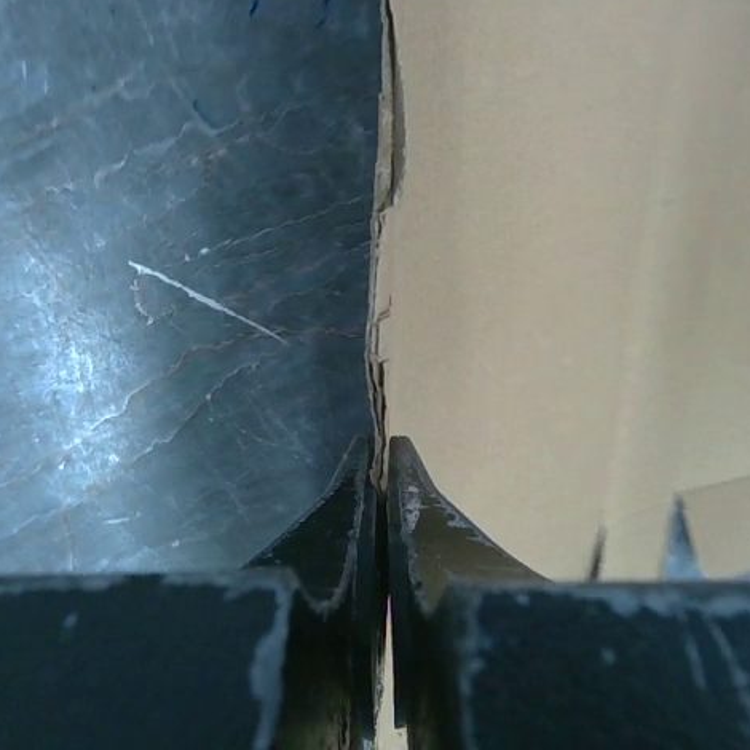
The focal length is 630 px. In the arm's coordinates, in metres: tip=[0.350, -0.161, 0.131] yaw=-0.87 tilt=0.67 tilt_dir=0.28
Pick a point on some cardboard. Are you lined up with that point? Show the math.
Cardboard: at (629, 222)
Where the gripper would land if lowered straight down: (288, 336)
Error right in the image ≈ 0.164 m
Error up in the image ≈ 0.044 m
Image right, in the arm's axes = (cos(yaw), sin(yaw)) = (cos(-0.87), sin(-0.87)) = (0.645, -0.764)
Image up, in the arm's axes = (-sin(yaw), cos(yaw)) = (0.764, 0.645)
Move = error right × image right + error up × image up = 0.164 × (0.645, -0.764) + 0.044 × (0.764, 0.645) = (0.139, -0.097) m
Goal = tip + move = (0.350, -0.161) + (0.139, -0.097) = (0.489, -0.258) m
Distance to move = √(0.139² + (-0.097)²) = 0.169 m
Lined up (within 0.02 m)? 0.169 ≥ 0.02, so no
